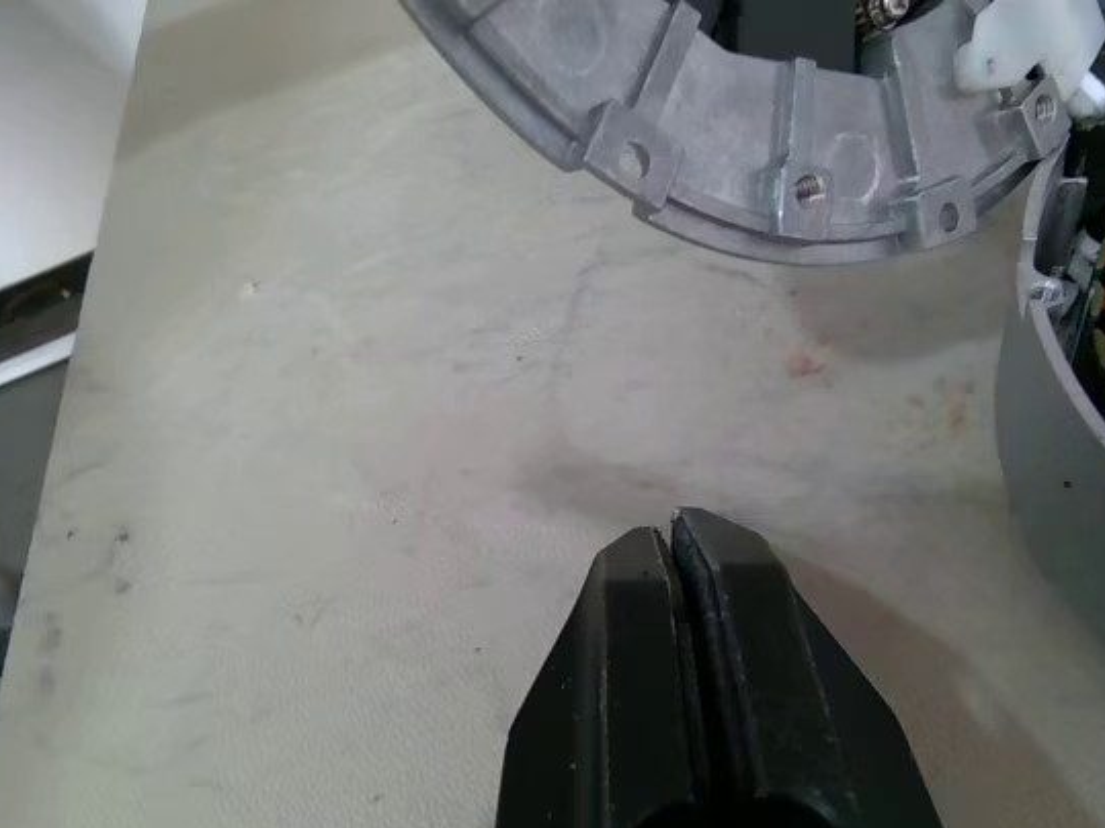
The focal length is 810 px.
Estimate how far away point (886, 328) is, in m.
0.122
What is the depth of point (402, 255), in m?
0.157
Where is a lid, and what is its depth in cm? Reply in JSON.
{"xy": [765, 154], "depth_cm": 9.2}
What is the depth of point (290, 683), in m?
0.116
